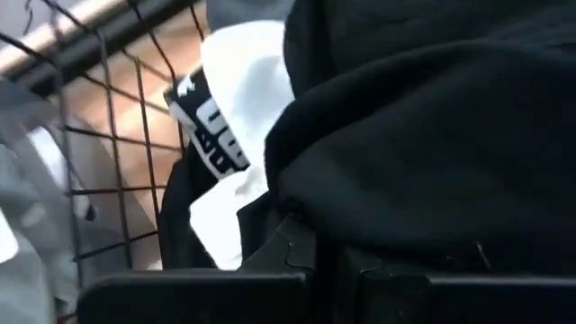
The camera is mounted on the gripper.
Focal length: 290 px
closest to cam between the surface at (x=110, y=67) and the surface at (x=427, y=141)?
the surface at (x=427, y=141)
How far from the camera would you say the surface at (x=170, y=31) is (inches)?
about 8.0 inches
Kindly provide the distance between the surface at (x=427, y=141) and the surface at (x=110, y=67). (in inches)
about 8.3 inches
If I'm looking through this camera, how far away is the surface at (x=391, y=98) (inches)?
about 3.8 inches
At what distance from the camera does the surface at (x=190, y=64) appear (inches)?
about 8.0 inches
